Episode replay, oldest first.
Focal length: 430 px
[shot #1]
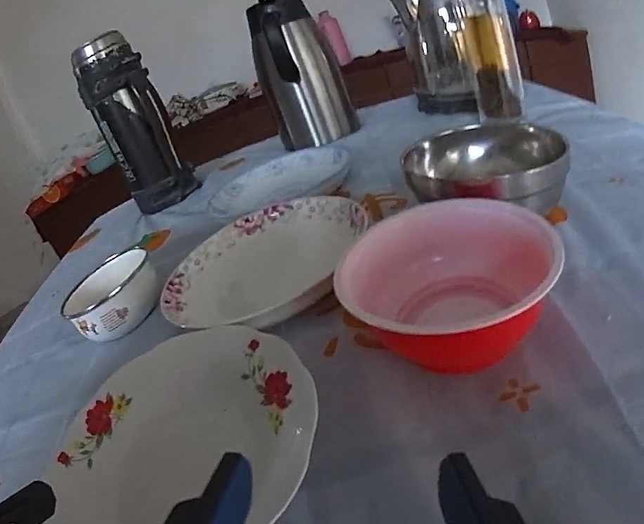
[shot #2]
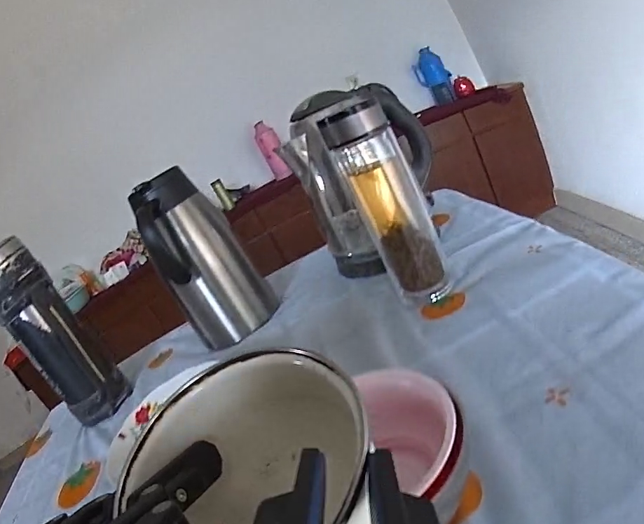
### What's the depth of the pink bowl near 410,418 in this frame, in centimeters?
24.9 centimeters

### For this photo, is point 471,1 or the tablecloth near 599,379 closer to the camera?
the tablecloth near 599,379

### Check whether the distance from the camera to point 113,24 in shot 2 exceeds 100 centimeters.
yes

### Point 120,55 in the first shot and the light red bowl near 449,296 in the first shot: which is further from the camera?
point 120,55 in the first shot

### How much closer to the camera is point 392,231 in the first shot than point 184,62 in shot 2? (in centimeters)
208.4 centimeters

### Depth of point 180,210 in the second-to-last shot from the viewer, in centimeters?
64.6 centimeters

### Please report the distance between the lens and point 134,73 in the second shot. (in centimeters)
231.0 centimeters

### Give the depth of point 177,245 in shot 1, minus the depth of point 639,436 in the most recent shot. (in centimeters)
32.2 centimeters

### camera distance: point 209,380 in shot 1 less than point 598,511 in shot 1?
no

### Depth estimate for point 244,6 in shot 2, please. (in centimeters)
226.1 centimeters

